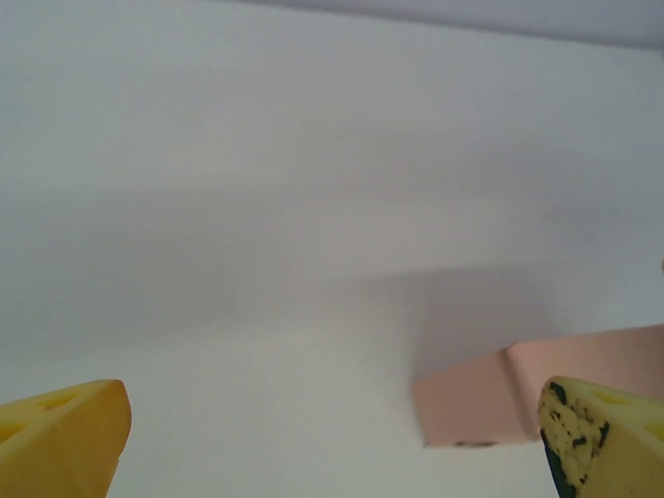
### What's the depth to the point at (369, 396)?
About 10.6 in.

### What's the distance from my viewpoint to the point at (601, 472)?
About 2.9 in.

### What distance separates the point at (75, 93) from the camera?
About 12.1 in.

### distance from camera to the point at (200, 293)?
About 10.6 in.

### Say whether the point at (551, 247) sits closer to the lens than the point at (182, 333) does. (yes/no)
No.

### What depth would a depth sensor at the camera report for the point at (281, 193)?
About 12.6 in.

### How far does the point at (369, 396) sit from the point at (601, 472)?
About 8.1 in.

